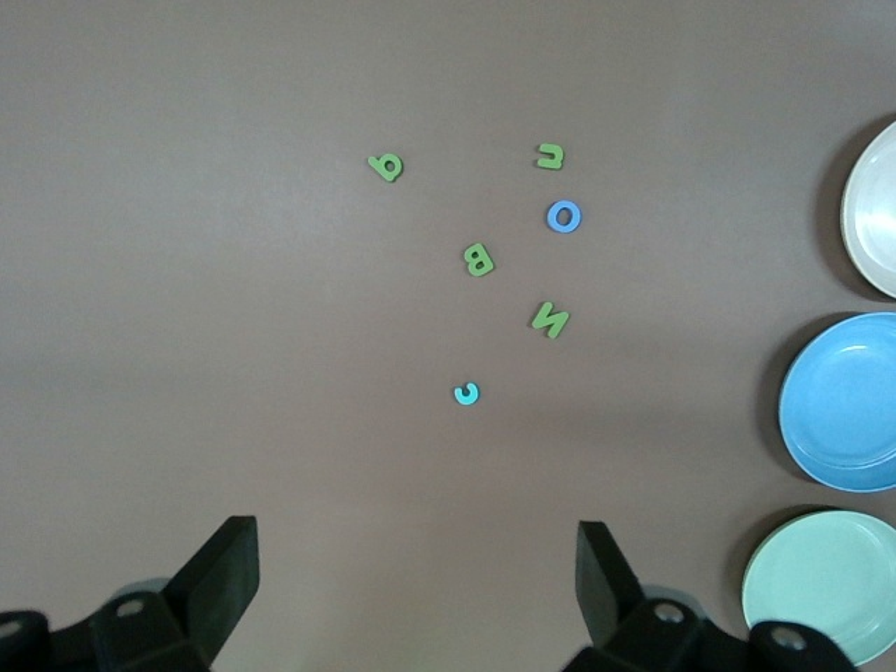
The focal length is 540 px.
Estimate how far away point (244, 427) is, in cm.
60.3
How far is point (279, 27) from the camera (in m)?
0.54
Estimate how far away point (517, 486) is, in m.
0.61
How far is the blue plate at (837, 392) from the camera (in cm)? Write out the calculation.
Physical size ≈ 18.2 cm
Edges: (837, 325), (837, 487)
Size in the image = 487 − 325 = 162 px
Depth = focal length × physical size / size in the image = 540 × 18.2 / 162 = 60.7 cm
